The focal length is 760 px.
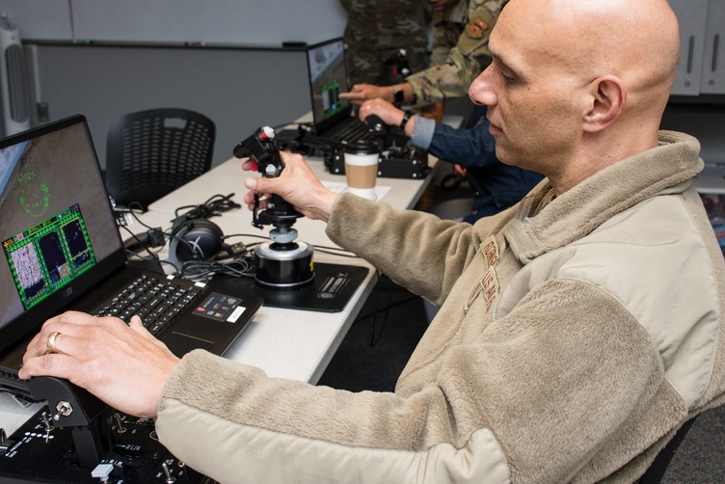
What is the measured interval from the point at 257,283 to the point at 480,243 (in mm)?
475

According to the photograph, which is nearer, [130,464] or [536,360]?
[536,360]

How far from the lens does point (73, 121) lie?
1.36m

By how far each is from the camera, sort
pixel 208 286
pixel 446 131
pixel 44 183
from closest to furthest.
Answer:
1. pixel 44 183
2. pixel 208 286
3. pixel 446 131

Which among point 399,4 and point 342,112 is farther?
point 399,4

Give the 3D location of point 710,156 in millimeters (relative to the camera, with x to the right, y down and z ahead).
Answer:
(1919, -472, 4186)

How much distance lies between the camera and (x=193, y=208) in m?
2.07

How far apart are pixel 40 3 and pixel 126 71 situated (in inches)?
27.4

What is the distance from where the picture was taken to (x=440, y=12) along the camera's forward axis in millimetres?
3186

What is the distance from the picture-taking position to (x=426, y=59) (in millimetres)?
4350

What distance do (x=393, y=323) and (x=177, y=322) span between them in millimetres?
1839

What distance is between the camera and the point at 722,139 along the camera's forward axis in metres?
4.14

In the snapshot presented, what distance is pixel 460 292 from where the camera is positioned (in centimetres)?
116

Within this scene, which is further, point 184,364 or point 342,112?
point 342,112

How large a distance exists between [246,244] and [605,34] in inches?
44.1

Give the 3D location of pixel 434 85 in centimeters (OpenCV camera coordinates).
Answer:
(28, -62, 299)

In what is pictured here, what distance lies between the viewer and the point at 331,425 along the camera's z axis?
83 centimetres

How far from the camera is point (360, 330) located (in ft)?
9.98

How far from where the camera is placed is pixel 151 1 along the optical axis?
4682mm

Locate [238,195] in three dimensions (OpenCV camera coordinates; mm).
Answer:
(-376, -142, 2299)

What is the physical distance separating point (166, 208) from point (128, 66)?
3.08m

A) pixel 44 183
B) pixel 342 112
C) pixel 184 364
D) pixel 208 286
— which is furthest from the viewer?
pixel 342 112

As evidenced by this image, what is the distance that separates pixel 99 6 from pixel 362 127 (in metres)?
2.64
